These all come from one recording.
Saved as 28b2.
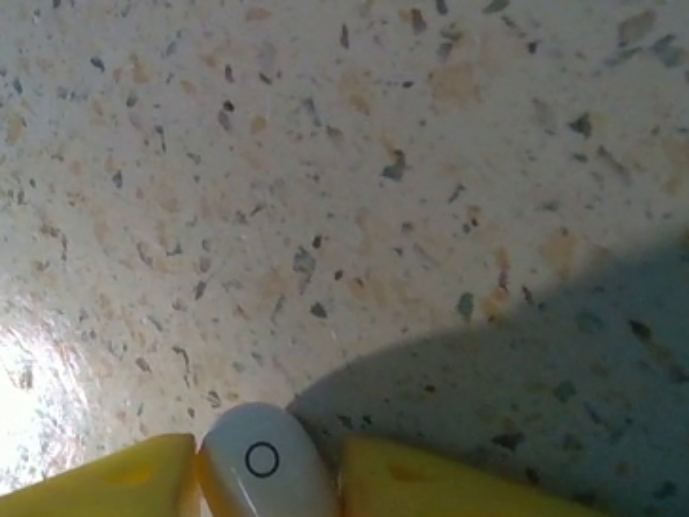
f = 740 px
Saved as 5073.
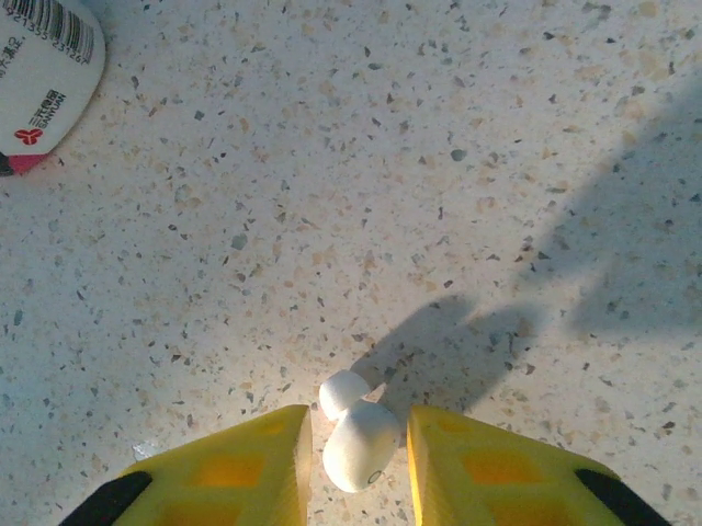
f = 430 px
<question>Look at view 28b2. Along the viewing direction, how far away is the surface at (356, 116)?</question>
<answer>85 mm.</answer>
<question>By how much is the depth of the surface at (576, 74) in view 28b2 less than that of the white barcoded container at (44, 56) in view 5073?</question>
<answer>40 mm.</answer>
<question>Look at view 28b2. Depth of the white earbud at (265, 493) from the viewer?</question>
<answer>89 mm.</answer>
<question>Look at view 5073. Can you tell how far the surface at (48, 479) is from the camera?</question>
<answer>139 mm.</answer>
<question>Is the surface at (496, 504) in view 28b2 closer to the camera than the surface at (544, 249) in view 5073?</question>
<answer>Yep.</answer>
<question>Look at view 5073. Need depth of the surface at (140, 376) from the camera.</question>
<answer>129 mm.</answer>
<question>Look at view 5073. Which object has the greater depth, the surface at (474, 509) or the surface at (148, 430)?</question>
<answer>The surface at (148, 430).</answer>
